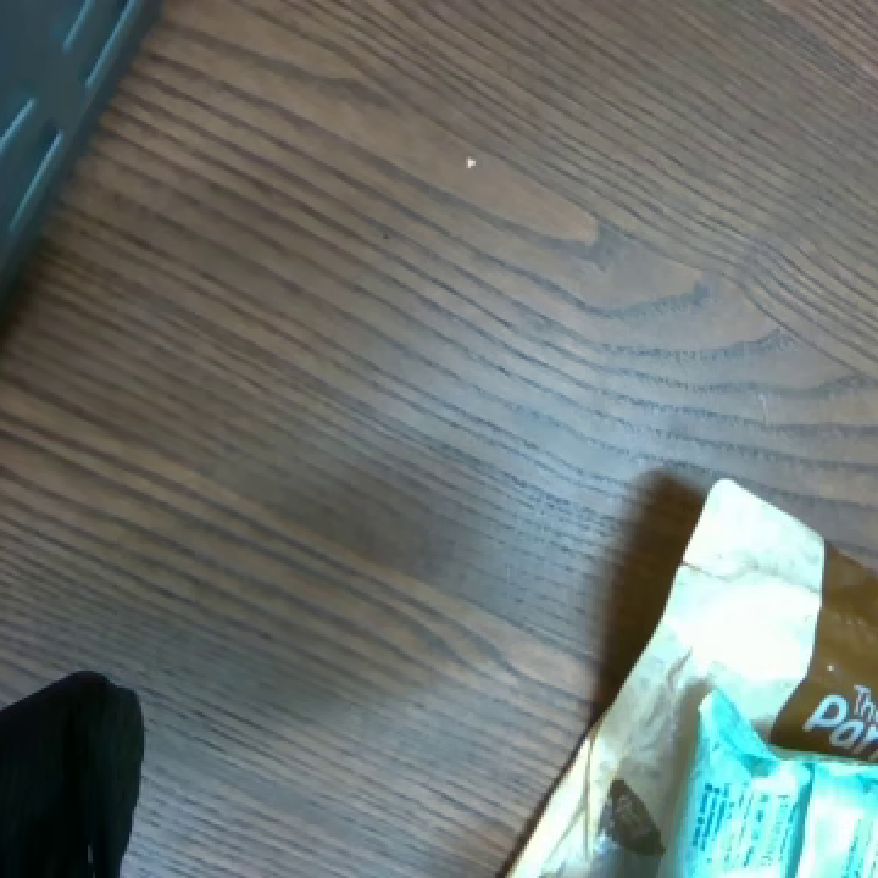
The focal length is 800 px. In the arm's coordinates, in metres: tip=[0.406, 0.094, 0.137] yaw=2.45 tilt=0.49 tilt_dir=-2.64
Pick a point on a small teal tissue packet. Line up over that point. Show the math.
Small teal tissue packet: pixel (786, 818)
Where the gripper would land: (414, 549)
Gap right in the image ≈ 0.088 m
Gap up in the image ≈ -0.061 m
Image right, in the arm's axes = (cos(yaw), sin(yaw)) = (cos(2.45), sin(2.45)) = (-0.770, 0.638)
Image up, in the arm's axes = (-sin(yaw), cos(yaw)) = (-0.638, -0.770)
Move = gap right × image right + gap up × image up = 0.088 × (-0.770, 0.638) + (-0.061) × (-0.638, -0.770) = (-0.029, 0.103) m
Goal = tip + move = (0.406, 0.094) + (-0.029, 0.103) = (0.377, 0.197) m
Length of the move = √((-0.029)² + 0.103²) = 0.107 m
Lined up to begin with (within 0.02 m)? 0.107 ≥ 0.02, so no
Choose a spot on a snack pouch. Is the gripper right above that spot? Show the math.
Snack pouch: pixel (791, 635)
Where the gripper would land: (414, 549)
Gap right in the image ≈ 0.101 m
Gap up in the image ≈ -0.020 m
Image right, in the arm's axes = (cos(yaw), sin(yaw)) = (cos(2.45), sin(2.45)) = (-0.770, 0.638)
Image up, in the arm's axes = (-sin(yaw), cos(yaw)) = (-0.638, -0.770)
Move = gap right × image right + gap up × image up = 0.101 × (-0.770, 0.638) + (-0.020) × (-0.638, -0.770) = (-0.065, 0.080) m
Goal = tip + move = (0.406, 0.094) + (-0.065, 0.080) = (0.341, 0.174) m
Length of the move = √((-0.065)² + 0.080²) = 0.103 m
Lined up (within 0.02 m)? 0.103 ≥ 0.02, so no
